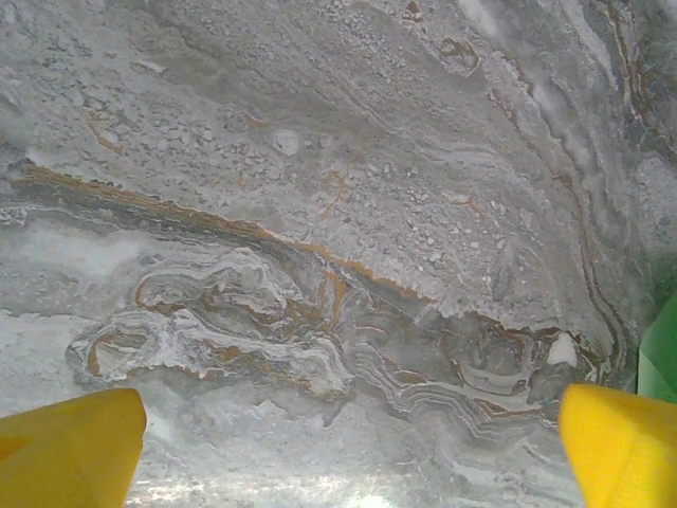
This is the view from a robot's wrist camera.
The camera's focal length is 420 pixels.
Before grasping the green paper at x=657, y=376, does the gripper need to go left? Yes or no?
no
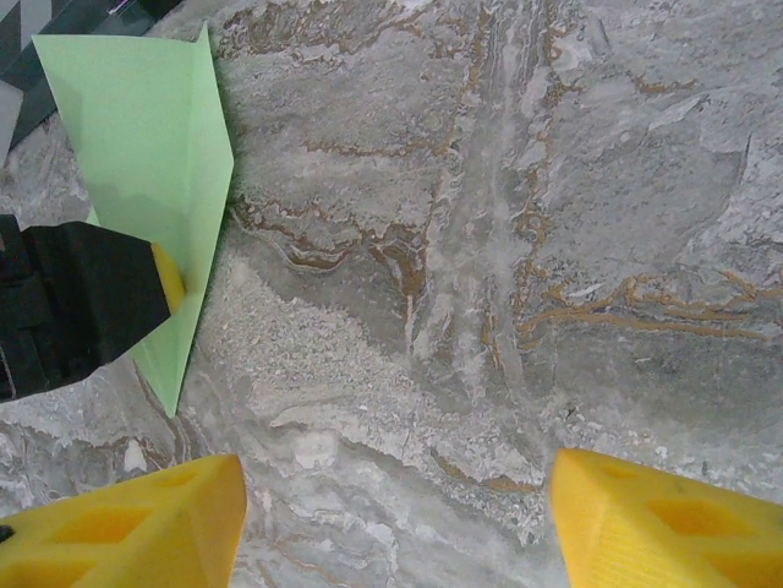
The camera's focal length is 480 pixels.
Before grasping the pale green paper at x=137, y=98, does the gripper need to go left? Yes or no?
yes
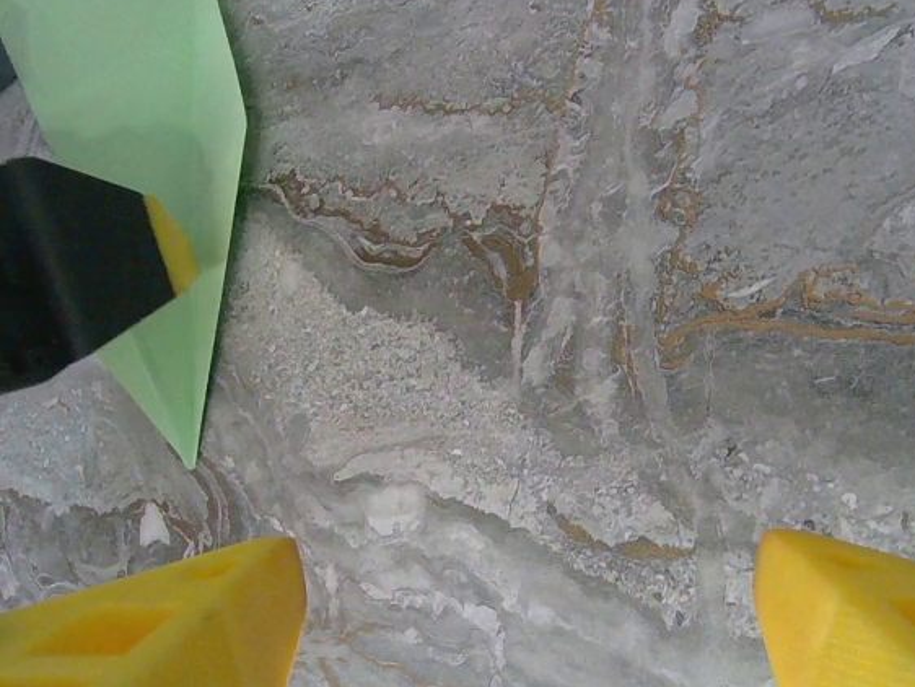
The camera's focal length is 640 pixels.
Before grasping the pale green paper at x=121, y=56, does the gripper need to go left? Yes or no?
yes
